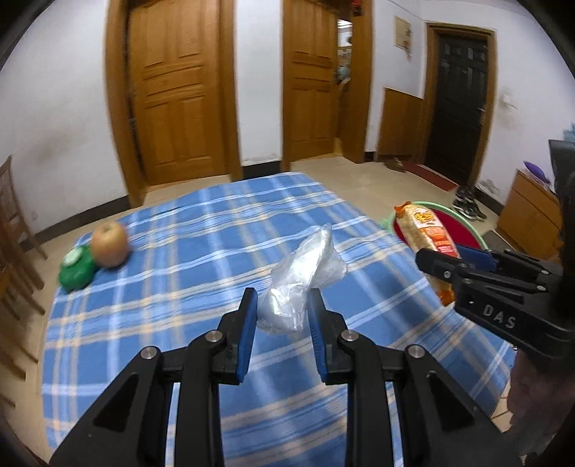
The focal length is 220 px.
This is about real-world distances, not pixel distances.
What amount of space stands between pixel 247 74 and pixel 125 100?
0.978m

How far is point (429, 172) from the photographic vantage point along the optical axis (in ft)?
7.151

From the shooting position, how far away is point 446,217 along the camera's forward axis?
0.407 m

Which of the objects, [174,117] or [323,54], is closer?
[174,117]

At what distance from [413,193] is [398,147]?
94.1cm

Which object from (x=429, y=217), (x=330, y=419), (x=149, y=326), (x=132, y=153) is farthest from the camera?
(x=132, y=153)

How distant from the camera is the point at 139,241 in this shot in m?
0.302

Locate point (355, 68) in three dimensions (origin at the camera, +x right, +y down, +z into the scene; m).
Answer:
(0.711, -1.696, 1.660)

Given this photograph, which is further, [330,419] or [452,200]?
[452,200]

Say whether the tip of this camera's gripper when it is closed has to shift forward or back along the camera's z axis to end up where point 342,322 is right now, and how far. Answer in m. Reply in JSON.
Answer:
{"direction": "back", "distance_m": 0.045}

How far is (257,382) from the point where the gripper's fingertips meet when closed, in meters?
0.093

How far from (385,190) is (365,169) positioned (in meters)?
0.496

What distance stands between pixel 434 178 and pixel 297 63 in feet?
6.255

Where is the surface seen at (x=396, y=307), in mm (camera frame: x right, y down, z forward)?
(123, 77, 213)

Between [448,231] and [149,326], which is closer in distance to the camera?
[149,326]

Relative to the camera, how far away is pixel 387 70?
1613 millimetres

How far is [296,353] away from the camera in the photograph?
17.9 cm

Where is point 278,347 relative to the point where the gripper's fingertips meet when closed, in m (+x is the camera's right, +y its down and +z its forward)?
(-0.006, 0.065, 0.053)

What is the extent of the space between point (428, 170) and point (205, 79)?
2597 mm

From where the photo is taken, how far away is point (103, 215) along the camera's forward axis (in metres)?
1.380

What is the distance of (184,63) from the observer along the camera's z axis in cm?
121.3

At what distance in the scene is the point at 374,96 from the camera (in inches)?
69.96

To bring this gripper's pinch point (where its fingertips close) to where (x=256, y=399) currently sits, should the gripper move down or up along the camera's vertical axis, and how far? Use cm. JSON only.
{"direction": "down", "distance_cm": 9.7}

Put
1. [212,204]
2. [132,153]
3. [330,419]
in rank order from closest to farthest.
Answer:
[330,419] < [212,204] < [132,153]

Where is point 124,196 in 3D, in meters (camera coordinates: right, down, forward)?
(-1.282, -0.326, 1.400)

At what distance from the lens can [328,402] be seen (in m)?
0.140

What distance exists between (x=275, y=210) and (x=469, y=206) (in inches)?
74.59
